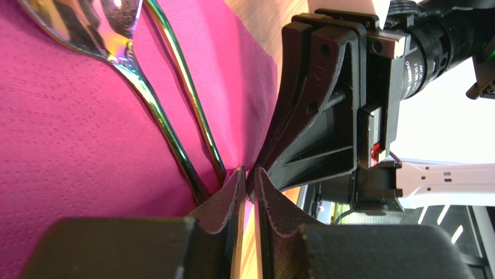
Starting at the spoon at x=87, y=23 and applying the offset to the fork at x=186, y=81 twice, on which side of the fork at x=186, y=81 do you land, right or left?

right

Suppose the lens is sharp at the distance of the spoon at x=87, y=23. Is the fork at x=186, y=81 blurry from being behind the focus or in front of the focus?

behind the focus

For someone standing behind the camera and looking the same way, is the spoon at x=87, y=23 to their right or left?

left

